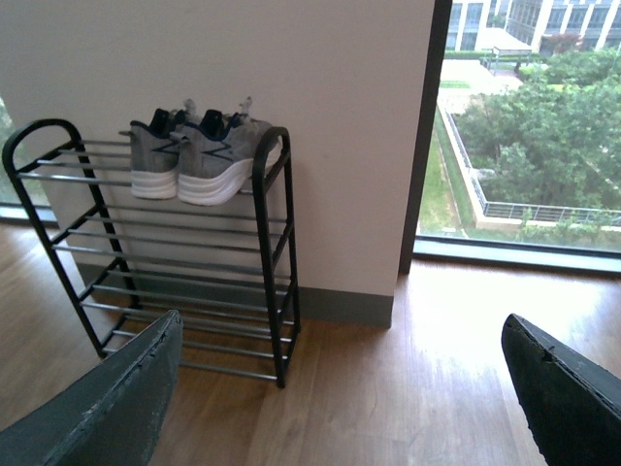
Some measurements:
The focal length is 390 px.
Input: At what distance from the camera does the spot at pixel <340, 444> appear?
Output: 30.7 inches
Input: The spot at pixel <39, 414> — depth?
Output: 2.5 inches
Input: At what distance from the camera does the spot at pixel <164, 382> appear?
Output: 3.5 inches
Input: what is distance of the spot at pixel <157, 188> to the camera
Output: 22.9 inches
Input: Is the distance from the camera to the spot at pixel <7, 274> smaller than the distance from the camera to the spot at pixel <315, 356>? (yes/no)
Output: no
